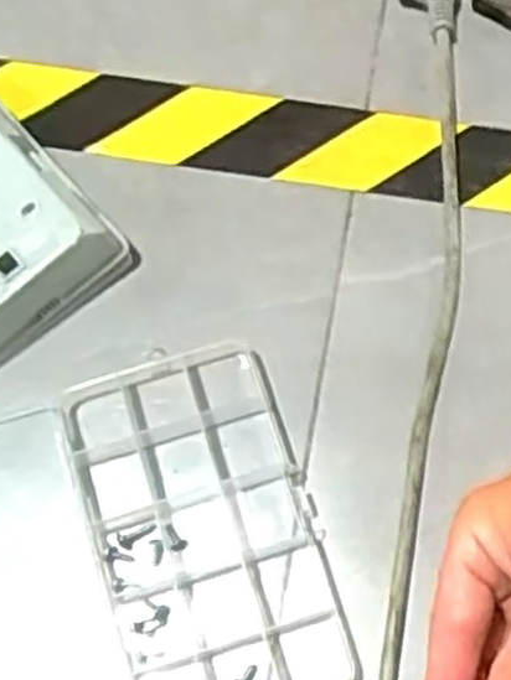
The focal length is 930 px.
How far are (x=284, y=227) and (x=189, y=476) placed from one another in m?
0.14

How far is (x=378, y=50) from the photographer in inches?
20.72

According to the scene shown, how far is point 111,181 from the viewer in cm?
50.8

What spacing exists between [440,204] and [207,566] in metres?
0.22

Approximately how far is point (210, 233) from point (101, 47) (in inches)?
4.97

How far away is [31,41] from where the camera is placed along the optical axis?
0.54 meters

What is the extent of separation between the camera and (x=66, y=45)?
53.4 centimetres

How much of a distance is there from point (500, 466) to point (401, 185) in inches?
6.24

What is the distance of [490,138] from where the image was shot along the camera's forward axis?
0.50 metres

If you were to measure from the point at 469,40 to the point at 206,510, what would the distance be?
29.4 cm

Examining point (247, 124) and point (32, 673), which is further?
point (247, 124)

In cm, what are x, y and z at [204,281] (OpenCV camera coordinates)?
(-2.5, -2.8, 48.1)

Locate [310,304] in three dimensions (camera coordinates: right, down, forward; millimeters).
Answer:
(28, -17, 473)

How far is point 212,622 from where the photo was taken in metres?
0.42

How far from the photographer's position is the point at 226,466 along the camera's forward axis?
0.44m

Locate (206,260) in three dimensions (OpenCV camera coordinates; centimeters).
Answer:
(-2.4, -3.9, 48.5)

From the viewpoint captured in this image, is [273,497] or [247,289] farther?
[247,289]

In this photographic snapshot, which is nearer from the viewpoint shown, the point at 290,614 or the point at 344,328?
the point at 290,614

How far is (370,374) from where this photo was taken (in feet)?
1.50

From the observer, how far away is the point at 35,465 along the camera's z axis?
451 millimetres
